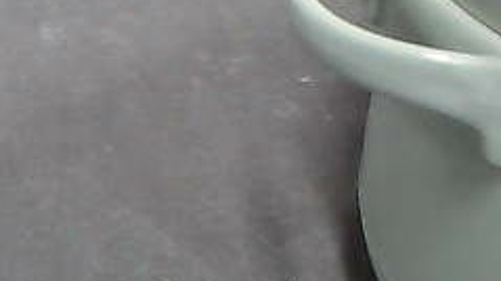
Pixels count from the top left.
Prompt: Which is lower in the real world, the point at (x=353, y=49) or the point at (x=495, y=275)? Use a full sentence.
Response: Of the point at (x=353, y=49) and the point at (x=495, y=275), the point at (x=495, y=275) is lower.

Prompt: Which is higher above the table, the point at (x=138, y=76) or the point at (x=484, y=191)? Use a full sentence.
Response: Of the point at (x=138, y=76) and the point at (x=484, y=191), the point at (x=484, y=191) is higher.

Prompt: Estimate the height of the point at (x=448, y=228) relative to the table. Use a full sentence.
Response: The point at (x=448, y=228) is 63 millimetres above the table.

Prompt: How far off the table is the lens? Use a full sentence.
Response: The camera is 209 millimetres above the table.

